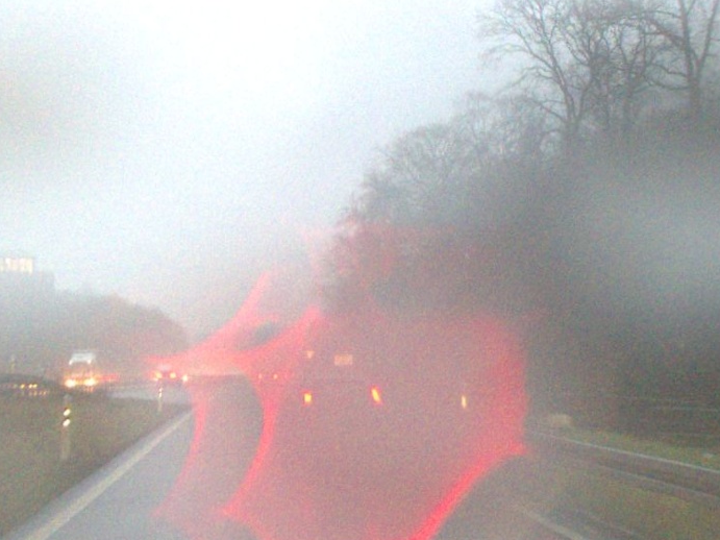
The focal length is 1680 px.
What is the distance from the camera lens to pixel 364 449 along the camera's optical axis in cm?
2731

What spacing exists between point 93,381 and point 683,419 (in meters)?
17.2

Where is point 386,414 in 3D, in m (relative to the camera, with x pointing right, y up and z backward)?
(0.42, -2.24, -27.29)

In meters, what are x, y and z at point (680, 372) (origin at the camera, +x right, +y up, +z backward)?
(7.49, -2.31, -39.44)

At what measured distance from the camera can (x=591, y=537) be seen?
1597cm

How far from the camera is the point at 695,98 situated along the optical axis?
67.0m

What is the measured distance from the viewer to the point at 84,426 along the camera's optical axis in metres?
26.9

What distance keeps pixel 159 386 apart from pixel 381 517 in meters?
30.2

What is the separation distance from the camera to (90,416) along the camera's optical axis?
27.0m

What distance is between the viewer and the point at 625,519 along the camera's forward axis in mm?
17137

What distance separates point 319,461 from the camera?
89.5 ft

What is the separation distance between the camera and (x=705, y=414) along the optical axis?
38.7m

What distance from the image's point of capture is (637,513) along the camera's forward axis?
17.2 meters

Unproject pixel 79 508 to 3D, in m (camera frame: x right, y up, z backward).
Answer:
(-3.13, -2.53, -18.59)

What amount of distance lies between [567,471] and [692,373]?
18123 millimetres

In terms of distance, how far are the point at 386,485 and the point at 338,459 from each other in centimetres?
87
